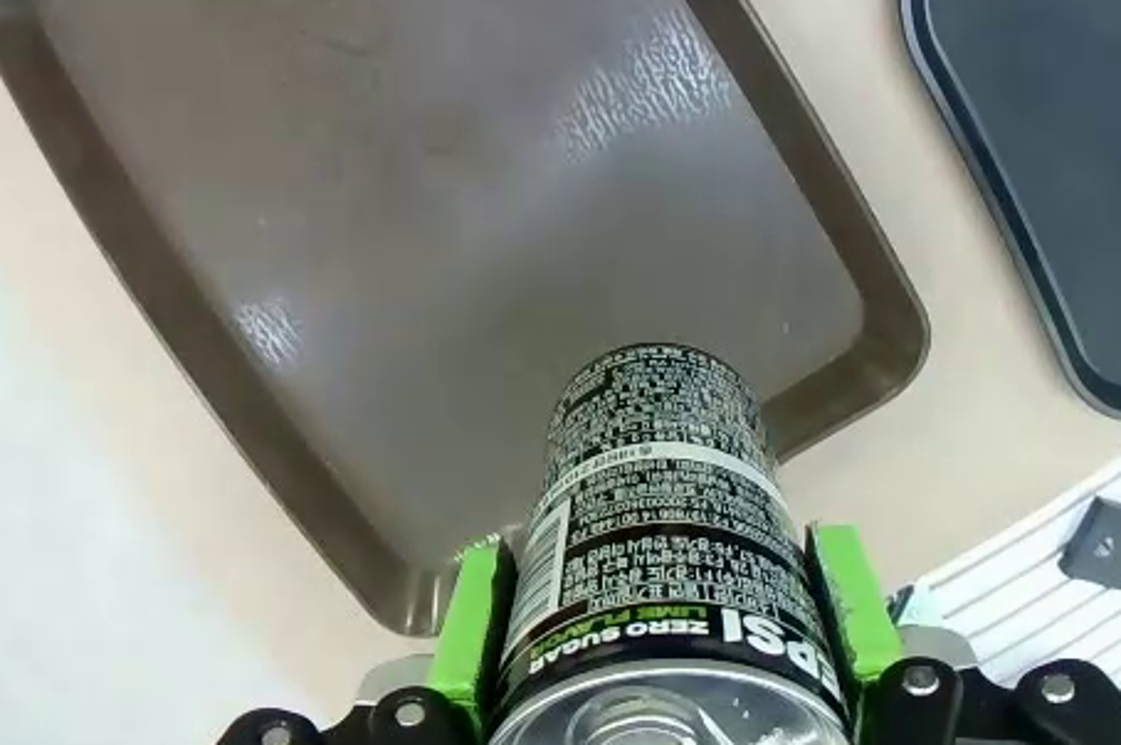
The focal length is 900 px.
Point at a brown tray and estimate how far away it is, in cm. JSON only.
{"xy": [482, 136], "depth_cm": 35.7}
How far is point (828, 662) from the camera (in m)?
0.109
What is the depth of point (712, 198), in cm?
36.1
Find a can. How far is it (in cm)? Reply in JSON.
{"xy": [667, 728], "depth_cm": 9.8}
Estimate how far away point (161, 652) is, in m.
0.452
